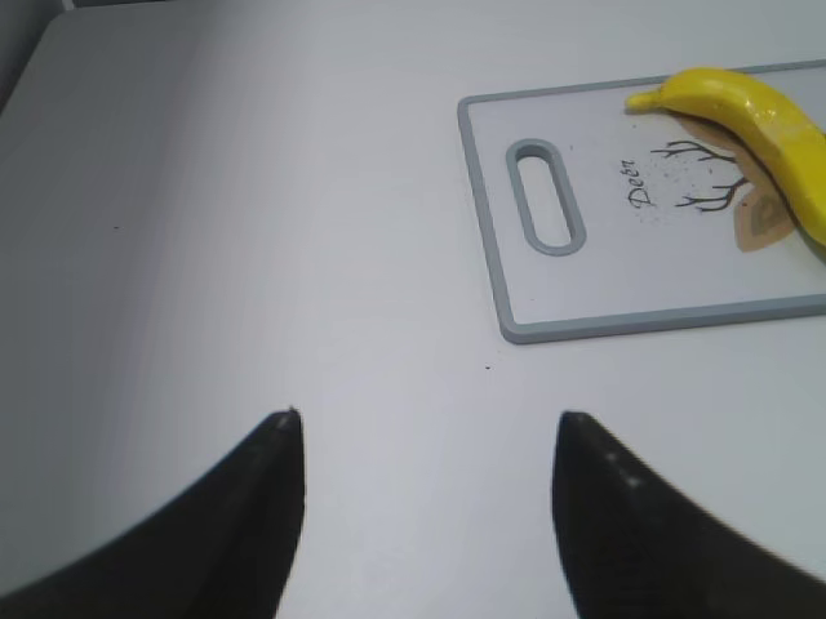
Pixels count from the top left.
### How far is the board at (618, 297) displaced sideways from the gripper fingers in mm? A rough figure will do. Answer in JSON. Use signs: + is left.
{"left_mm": -122}

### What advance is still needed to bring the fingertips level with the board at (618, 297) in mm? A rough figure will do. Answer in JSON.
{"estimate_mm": 267}

